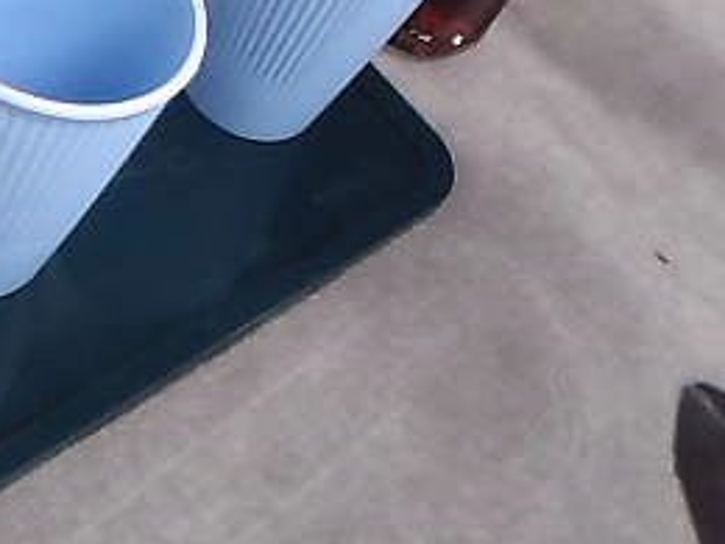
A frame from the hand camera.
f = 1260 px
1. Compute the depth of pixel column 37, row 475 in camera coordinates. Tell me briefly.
The camera is 35.5 cm from pixel column 37, row 475.
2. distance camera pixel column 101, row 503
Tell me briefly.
Around 36.0 cm.
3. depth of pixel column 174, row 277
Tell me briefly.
Close to 40.5 cm.
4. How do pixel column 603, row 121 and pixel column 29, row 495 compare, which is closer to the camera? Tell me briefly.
It looks like pixel column 29, row 495 is nearer.
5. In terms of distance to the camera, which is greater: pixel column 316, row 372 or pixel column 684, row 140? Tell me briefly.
My answer is pixel column 684, row 140.
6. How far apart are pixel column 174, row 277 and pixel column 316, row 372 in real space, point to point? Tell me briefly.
approx 5.5 cm
